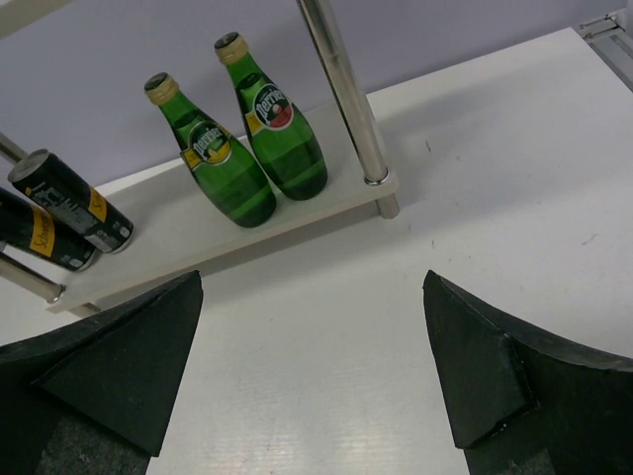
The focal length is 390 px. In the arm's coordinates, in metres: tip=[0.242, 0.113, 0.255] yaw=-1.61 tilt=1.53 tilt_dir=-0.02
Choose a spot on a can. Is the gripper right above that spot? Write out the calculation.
Can: at (43, 177)
Where the gripper would land: (425, 419)
Gap right in the picture: about -0.358 m
Gap up in the picture: about 0.236 m
Picture right, in the arm's axes = (cos(yaw), sin(yaw)) = (cos(-1.61), sin(-1.61)) = (-0.039, -0.999)
Picture up, in the arm's axes = (-sin(yaw), cos(yaw)) = (0.999, -0.039)
Move = gap right * picture right + gap up * picture up = -0.358 * (-0.039, -0.999) + 0.236 * (0.999, -0.039) = (0.250, 0.348) m
New position = tip + move = (0.242, 0.113) + (0.250, 0.348) = (0.492, 0.461) m
Distance to move = sqrt(0.250^2 + 0.348^2) = 0.428 m
Lined up (within 0.02 m)? 0.428 >= 0.02, so no
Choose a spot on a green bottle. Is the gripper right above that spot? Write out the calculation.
Green bottle: at (223, 167)
Where the gripper would land: (425, 419)
Gap right in the picture: about -0.145 m
Gap up in the picture: about 0.215 m
Picture right, in the arm's axes = (cos(yaw), sin(yaw)) = (cos(-1.61), sin(-1.61)) = (-0.039, -0.999)
Picture up, in the arm's axes = (-sin(yaw), cos(yaw)) = (0.999, -0.039)
Move = gap right * picture right + gap up * picture up = -0.145 * (-0.039, -0.999) + 0.215 * (0.999, -0.039) = (0.220, 0.136) m
New position = tip + move = (0.242, 0.113) + (0.220, 0.136) = (0.462, 0.249) m
Distance to move = sqrt(0.220^2 + 0.136^2) = 0.259 m
Lined up (within 0.02 m)? 0.259 >= 0.02, so no
